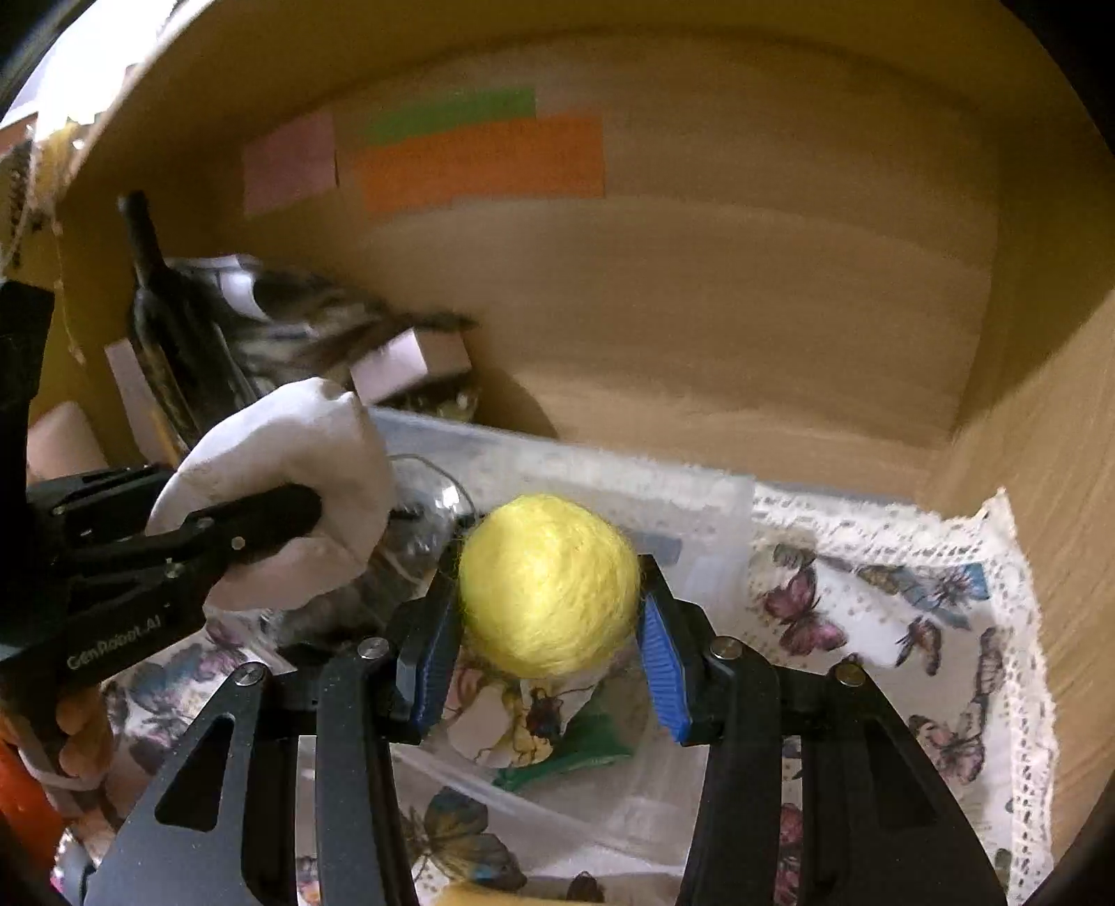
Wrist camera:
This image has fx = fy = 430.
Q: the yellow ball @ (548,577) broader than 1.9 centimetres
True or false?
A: true
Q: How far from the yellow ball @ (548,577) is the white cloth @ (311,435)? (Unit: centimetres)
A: 9.7 centimetres
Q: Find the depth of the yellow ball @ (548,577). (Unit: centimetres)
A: 9.1 centimetres
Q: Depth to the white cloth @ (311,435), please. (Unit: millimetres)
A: 133 millimetres
